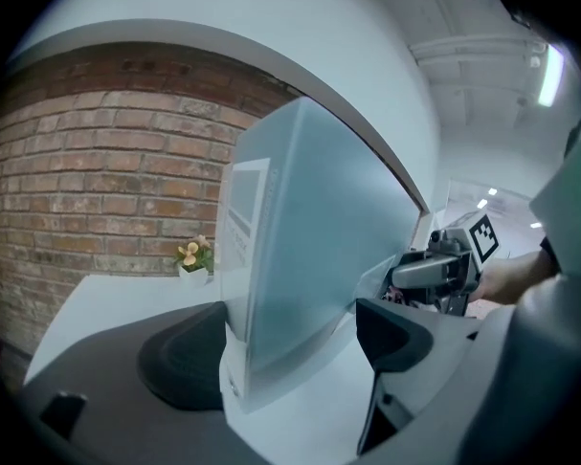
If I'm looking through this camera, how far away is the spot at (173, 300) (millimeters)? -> 298
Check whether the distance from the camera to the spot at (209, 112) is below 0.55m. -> yes
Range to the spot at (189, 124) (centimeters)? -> 29.3
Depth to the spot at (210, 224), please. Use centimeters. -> 41.0
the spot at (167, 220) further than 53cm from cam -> no
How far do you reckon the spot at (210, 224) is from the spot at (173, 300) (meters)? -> 0.241
